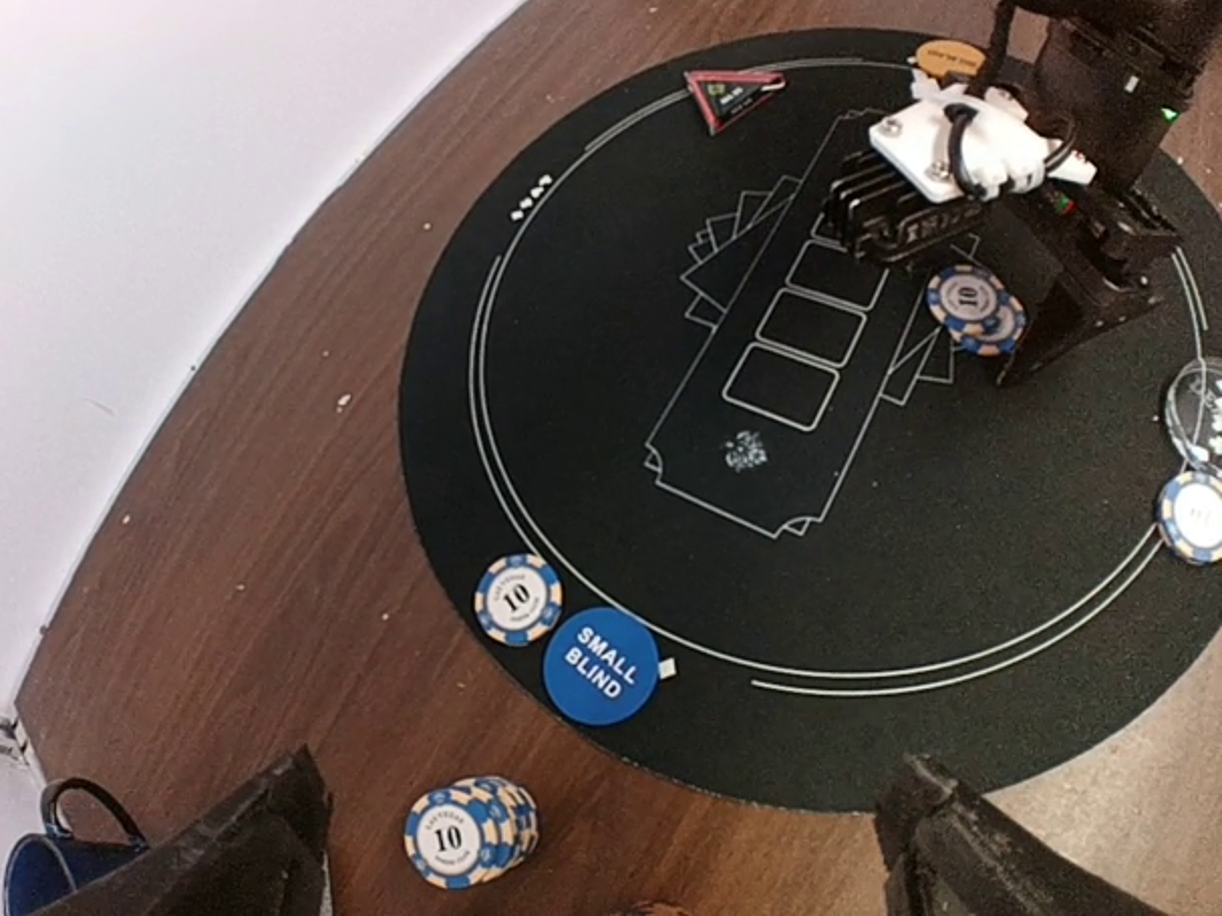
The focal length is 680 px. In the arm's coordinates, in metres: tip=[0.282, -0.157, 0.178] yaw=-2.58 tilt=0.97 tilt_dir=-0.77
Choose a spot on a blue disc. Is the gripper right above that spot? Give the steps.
Blue disc: at (602, 655)
Going straight down, the gripper lands at: (742, 795)
Error right in the picture ≈ -0.053 m
Error up in the picture ≈ 0.060 m
Picture right, in the arm's axes = (cos(yaw), sin(yaw)) = (cos(-2.58), sin(-2.58)) = (-0.846, -0.533)
Picture up, in the arm's axes = (-sin(yaw), cos(yaw)) = (0.533, -0.846)
Move = error right × picture right + error up × picture up = -0.053 × (-0.846, -0.533) + 0.060 × (0.533, -0.846) = (0.077, -0.023) m
Target = tip + move = (0.282, -0.157) + (0.077, -0.023) = (0.359, -0.180) m
Length of the move = √(0.077² + (-0.023)²) = 0.080 m
Lined up (within 0.02 m)? 0.080 ≥ 0.02, so no
